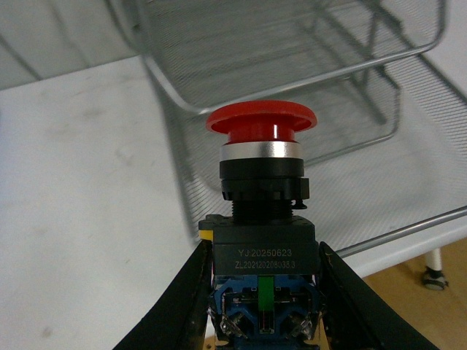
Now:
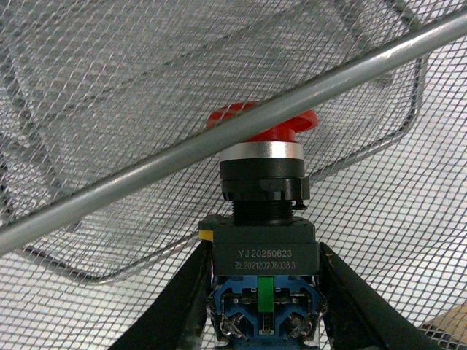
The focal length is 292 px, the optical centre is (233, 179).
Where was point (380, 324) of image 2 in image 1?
on the gripper
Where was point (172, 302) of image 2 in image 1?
on the gripper
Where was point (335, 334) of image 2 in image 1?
on the gripper
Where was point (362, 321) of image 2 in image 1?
on the gripper
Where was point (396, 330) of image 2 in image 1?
on the gripper
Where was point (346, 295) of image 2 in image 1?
on the gripper
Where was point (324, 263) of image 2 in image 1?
on the gripper
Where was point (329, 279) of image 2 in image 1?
on the gripper
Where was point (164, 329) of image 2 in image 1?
on the gripper
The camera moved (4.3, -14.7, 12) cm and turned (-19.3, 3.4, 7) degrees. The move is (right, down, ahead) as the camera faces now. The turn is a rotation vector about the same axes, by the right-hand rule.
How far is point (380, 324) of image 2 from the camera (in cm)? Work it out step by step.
Same point in image 1: it moves with the camera, so can't triangulate
Depth by eye ≈ 6.4 cm
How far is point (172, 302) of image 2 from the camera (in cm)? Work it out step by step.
Same point in image 1: it moves with the camera, so can't triangulate
Depth by eye ≈ 6.9 cm
